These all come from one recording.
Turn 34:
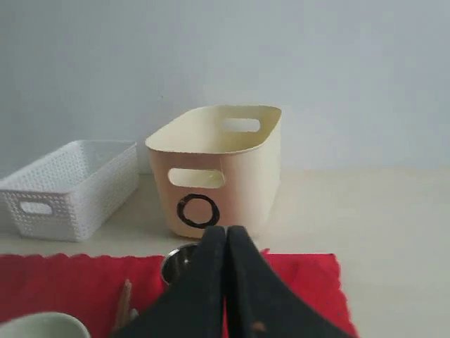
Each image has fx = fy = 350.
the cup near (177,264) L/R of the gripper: left
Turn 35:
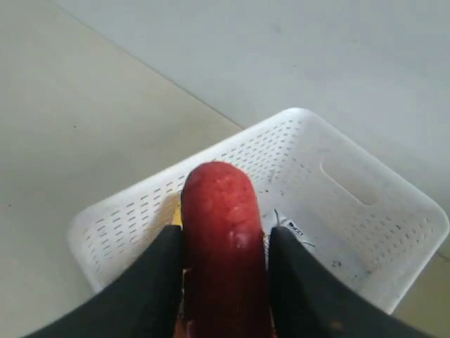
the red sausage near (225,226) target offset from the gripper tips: 1 mm to the left; 19 mm up; 14 mm back
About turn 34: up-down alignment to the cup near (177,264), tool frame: 155 mm down
